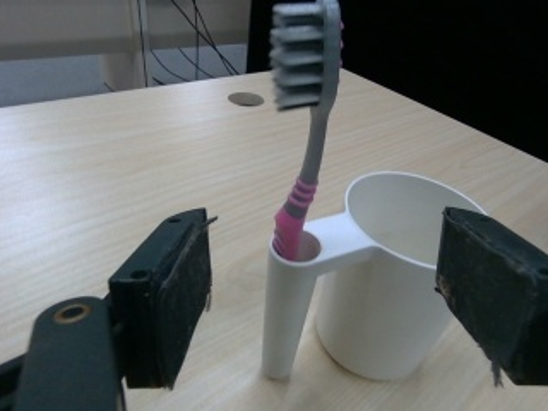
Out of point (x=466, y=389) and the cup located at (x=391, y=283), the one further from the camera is point (x=466, y=389).
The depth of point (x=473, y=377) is 22 centimetres.
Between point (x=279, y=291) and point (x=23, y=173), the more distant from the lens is point (x=23, y=173).
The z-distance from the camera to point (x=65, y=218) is 29 centimetres.
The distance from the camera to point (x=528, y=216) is 37 centimetres.
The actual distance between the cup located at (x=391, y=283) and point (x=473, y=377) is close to 12 centimetres.
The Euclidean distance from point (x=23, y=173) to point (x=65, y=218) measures 8 centimetres.
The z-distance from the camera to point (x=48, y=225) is 28 centimetres.
